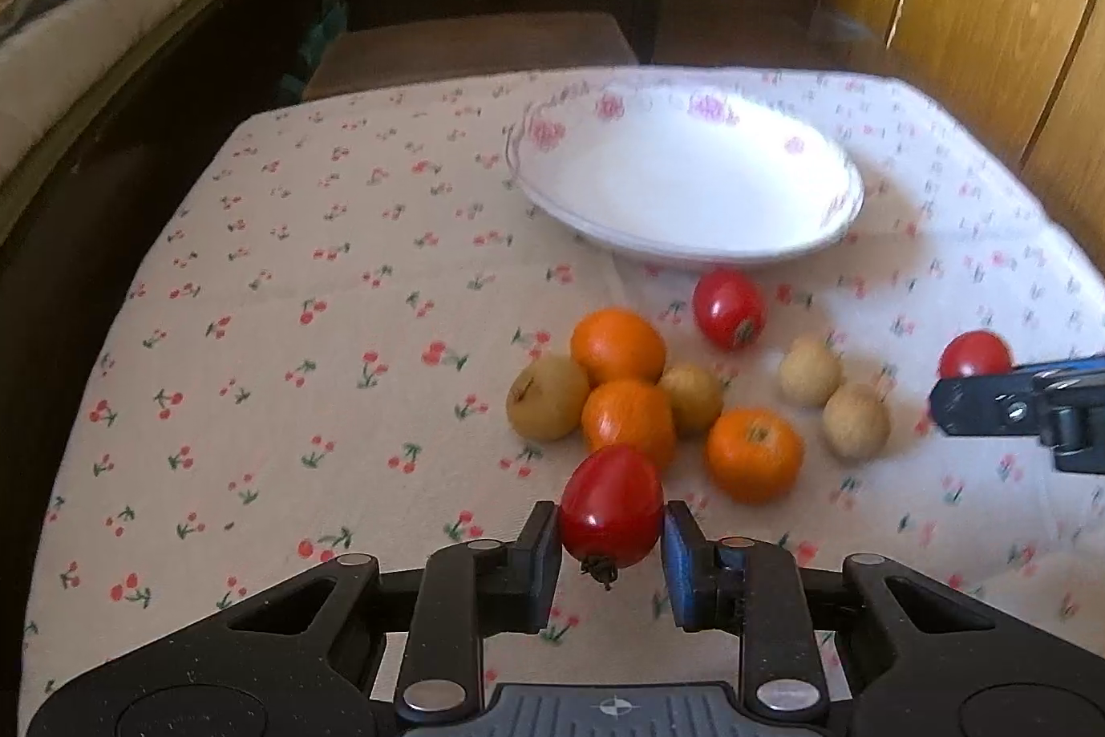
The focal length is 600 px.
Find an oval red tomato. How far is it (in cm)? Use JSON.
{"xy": [730, 313], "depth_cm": 23.3}
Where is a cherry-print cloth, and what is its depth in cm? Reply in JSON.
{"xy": [325, 331], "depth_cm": 23.7}
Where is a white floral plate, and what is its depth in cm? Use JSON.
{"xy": [677, 176], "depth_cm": 32.5}
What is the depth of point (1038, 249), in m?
0.32
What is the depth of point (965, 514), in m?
0.20
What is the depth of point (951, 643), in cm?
6.5
